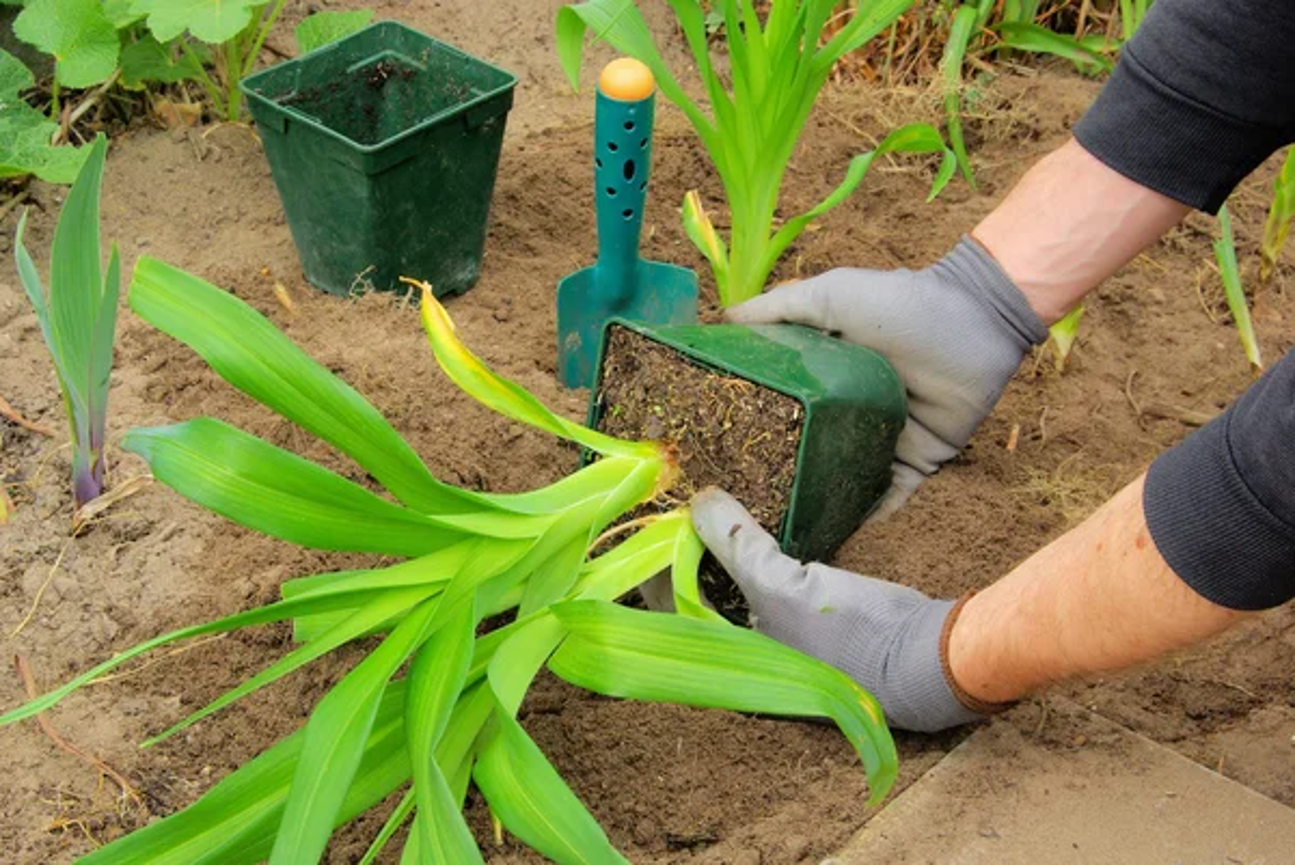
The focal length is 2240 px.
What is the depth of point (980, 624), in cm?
113.3
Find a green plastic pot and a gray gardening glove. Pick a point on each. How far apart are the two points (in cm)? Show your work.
Green plastic pot: pixel (829, 423), depth ~ 120.5 cm
Gray gardening glove: pixel (922, 344), depth ~ 129.2 cm
Difference across the image ~ 7.6 cm
Depth difference = 129.2 - 120.5 = 8.7 cm
Distance = sqrt(difference across the image**2 + depth difference**2) = sqrt(7.6**2 + 8.7**2) = 11.6 cm
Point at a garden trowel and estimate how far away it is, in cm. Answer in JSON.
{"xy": [618, 236], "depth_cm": 136.9}
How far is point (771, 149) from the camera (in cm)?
139.2
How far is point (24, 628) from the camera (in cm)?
120.1
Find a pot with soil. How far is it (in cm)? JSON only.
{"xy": [758, 426], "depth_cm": 121.0}
